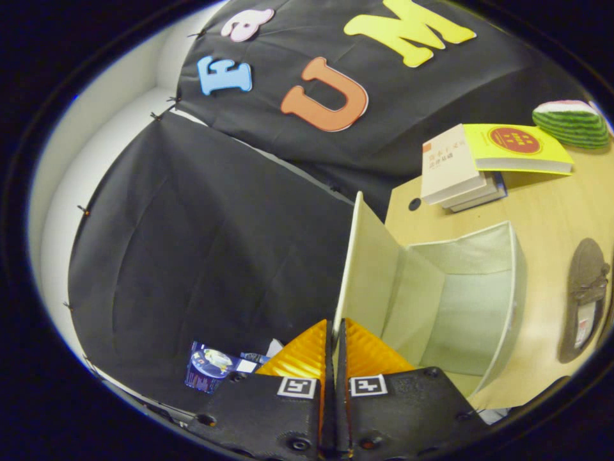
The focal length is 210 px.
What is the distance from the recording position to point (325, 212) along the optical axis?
1007 millimetres

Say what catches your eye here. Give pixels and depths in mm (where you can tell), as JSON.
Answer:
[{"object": "storage box", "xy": [467, 301], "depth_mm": 303}, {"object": "desk", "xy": [557, 211]}, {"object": "shoes", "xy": [585, 294]}, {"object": "lid", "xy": [365, 269]}]

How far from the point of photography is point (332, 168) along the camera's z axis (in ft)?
3.146

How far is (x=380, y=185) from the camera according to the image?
0.917m

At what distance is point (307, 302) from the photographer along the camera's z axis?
3.301ft

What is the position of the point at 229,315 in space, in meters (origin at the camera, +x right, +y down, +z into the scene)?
(-0.407, 0.484, 0.940)

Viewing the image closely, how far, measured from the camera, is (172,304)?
0.825 metres

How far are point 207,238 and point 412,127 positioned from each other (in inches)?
40.15

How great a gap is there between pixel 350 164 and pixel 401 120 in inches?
13.25

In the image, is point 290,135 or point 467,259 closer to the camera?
point 467,259

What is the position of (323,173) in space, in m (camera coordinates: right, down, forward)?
(0.078, -0.327, 1.005)

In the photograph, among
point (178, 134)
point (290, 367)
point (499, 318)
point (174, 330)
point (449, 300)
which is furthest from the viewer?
point (178, 134)

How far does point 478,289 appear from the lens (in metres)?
0.294

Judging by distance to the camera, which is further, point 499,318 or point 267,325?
point 267,325

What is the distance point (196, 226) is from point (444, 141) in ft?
3.540

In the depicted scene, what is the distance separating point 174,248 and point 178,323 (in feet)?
1.420

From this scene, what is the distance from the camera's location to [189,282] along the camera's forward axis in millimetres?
888

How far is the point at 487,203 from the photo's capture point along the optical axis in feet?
1.244
